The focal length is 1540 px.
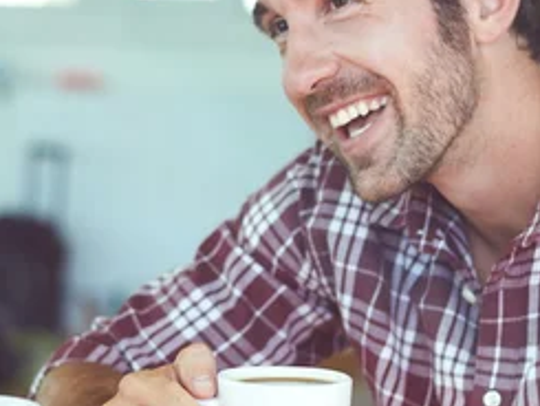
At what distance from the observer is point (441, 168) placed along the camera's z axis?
1339 millimetres

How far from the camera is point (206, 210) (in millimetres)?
5079

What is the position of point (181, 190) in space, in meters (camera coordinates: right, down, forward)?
(-0.29, -0.04, 5.04)

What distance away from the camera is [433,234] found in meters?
1.33

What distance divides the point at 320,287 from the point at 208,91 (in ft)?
11.8

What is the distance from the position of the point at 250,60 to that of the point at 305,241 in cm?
358

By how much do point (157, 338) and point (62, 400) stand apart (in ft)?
0.42

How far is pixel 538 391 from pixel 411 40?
32 centimetres

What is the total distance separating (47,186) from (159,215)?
14.7 inches

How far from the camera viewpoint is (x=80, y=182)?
499 cm

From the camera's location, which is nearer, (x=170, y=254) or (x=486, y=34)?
(x=486, y=34)

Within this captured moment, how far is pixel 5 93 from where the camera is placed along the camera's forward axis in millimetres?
4910

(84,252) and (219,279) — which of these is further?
(84,252)

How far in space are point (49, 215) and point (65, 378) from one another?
12.1 feet

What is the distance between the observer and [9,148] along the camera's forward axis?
4.92m

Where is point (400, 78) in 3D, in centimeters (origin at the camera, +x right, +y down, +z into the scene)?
(11, -11, 130)

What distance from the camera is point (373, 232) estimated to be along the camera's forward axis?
1.37 meters

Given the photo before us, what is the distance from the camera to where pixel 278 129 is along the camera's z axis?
197 inches

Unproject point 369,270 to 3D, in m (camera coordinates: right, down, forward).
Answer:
(0.09, 0.06, 1.35)

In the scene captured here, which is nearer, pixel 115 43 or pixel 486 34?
pixel 486 34

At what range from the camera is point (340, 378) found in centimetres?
87
